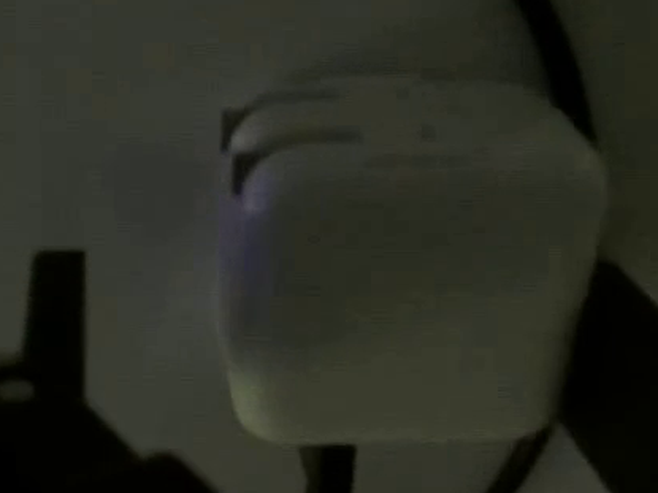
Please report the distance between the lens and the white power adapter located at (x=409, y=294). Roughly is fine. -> 0.15m
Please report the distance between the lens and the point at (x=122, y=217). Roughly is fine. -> 0.17m
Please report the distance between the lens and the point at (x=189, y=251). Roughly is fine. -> 0.18m
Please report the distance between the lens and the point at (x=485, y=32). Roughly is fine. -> 0.17m
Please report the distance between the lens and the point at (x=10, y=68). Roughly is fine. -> 0.16m
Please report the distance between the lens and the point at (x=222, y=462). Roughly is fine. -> 0.20m
